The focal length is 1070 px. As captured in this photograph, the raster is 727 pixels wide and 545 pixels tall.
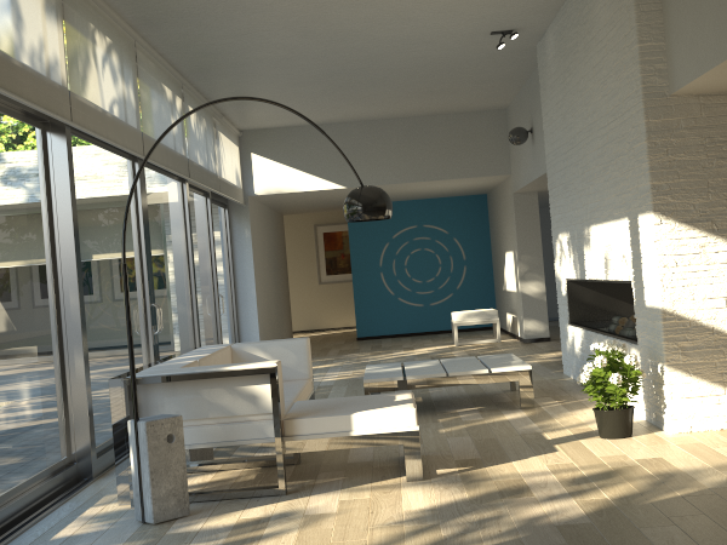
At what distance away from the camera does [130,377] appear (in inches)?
216

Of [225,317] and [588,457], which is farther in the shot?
[225,317]

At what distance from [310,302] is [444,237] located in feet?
15.4

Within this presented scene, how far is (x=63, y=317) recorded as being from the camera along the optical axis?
20.6 ft

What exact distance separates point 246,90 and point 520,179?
3.77m

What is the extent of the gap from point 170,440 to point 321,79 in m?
6.34

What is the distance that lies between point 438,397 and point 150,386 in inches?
150

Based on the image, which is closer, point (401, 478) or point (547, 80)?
point (401, 478)

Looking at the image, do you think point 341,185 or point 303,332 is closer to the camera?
point 341,185

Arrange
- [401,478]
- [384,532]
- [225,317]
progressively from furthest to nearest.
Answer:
[225,317] → [401,478] → [384,532]

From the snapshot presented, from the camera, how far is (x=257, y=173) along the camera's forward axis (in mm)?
13952

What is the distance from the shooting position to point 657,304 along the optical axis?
20.4 feet

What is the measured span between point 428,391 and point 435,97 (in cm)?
440

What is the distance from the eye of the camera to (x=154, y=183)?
8.84 m

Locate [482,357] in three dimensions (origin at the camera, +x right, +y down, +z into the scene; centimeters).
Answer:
(97, 70, 875)

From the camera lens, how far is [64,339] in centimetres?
629

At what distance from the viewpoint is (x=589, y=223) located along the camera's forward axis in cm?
806

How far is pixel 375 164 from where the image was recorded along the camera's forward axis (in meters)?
13.9

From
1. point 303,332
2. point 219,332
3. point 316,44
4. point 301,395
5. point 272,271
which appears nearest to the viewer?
point 301,395

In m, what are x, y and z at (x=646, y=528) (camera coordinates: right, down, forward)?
(1.09, 0.99, 4.12)

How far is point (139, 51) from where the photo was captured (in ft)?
27.4

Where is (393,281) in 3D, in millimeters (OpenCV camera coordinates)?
(482, 146, 17352)

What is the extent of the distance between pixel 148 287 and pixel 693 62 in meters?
4.35
